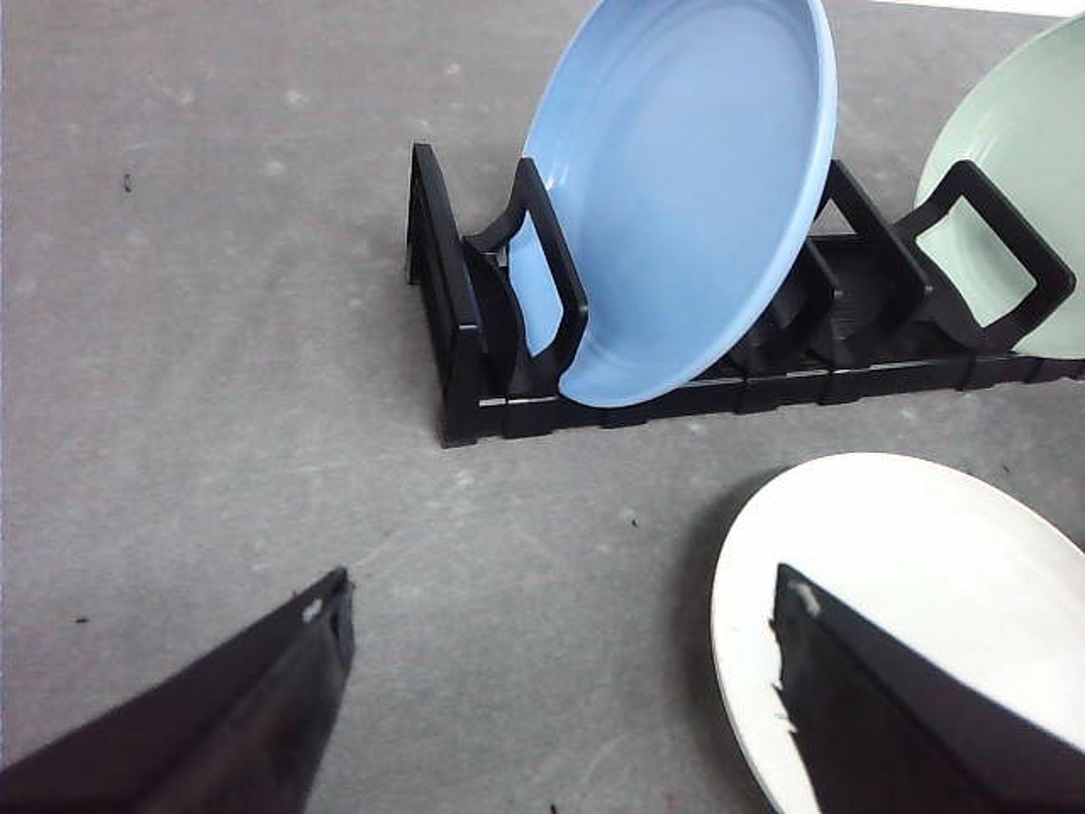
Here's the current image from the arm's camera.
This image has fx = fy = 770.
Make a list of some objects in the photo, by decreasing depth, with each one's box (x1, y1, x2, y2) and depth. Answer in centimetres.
- light green plate: [917, 15, 1085, 360]; 47.0 cm
- black dish rack: [407, 144, 1085, 446]; 43.9 cm
- white plate: [712, 453, 1085, 814]; 36.2 cm
- blue plate: [509, 0, 836, 407]; 35.0 cm

